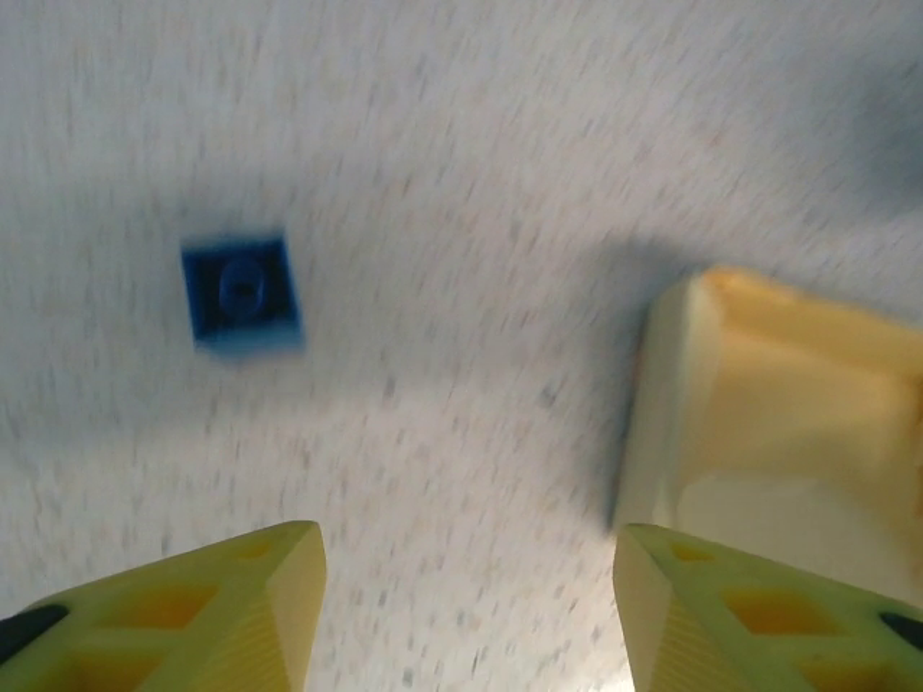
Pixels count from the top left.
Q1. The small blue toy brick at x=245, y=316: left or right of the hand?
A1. left

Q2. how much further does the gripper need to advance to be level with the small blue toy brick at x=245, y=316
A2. 91 mm

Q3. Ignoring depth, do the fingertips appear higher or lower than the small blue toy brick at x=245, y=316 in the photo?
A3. lower

